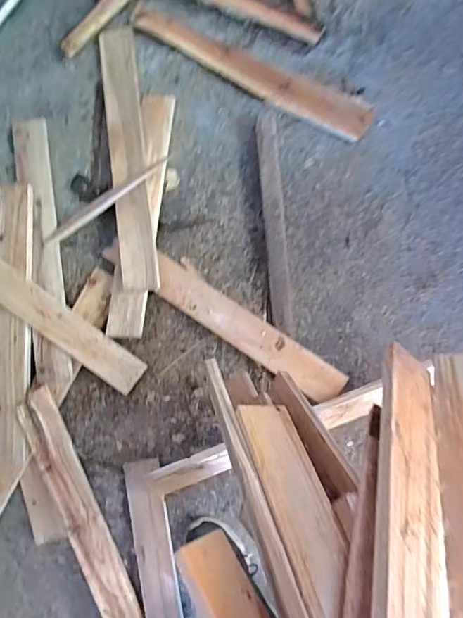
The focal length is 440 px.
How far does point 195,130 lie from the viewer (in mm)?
813

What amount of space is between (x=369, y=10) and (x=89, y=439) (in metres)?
0.925

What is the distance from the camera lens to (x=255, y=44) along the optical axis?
0.807m

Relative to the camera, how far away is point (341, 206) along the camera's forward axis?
2.591 feet

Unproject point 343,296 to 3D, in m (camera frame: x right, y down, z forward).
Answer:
(0.198, -0.022, 0.786)

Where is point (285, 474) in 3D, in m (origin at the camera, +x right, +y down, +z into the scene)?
(0.056, 0.172, 0.459)

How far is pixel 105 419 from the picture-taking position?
0.824 meters

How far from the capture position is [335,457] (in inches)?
19.60

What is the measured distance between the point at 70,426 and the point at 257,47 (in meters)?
0.775

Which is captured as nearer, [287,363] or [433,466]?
[433,466]

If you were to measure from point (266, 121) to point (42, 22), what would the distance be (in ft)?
1.562

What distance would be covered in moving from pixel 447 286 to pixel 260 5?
59.5 cm

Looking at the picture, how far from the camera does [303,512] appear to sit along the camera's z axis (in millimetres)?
426

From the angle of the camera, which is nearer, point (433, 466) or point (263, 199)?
point (433, 466)

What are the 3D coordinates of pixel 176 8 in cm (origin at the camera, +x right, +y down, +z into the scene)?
(-10.0, -55.4, 81.6)

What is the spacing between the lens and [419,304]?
2.545 ft

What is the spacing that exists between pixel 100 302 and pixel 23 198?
23.8cm

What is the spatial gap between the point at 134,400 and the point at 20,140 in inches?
20.84

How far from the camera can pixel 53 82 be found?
83.1cm

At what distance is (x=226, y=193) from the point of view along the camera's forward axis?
807 millimetres

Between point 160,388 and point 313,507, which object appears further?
point 160,388
